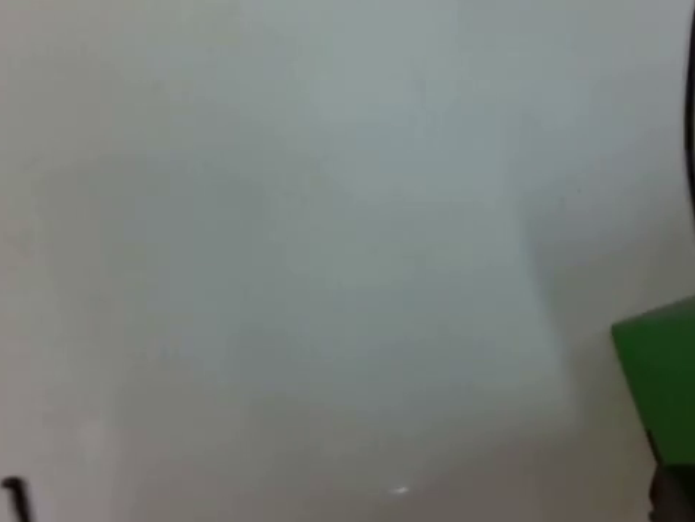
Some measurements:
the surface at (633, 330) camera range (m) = 0.136
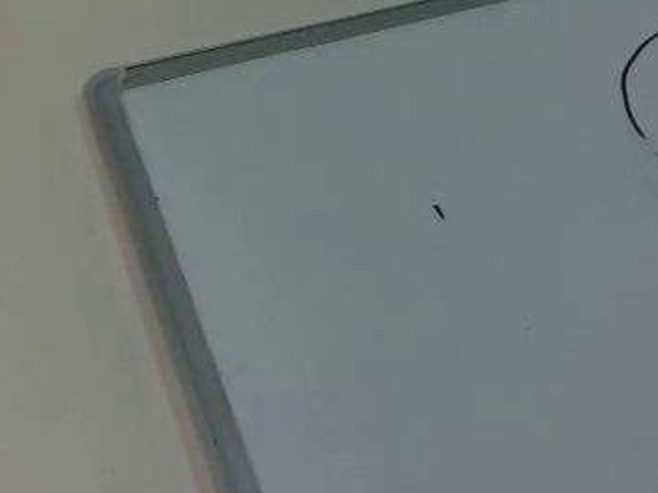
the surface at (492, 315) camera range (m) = 0.481
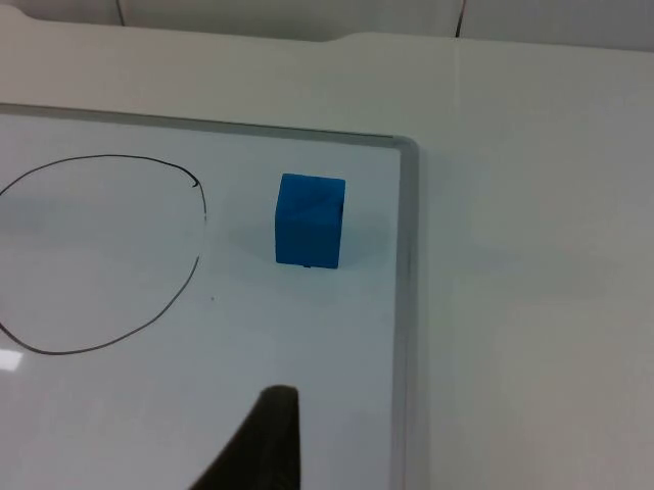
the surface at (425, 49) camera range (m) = 0.696
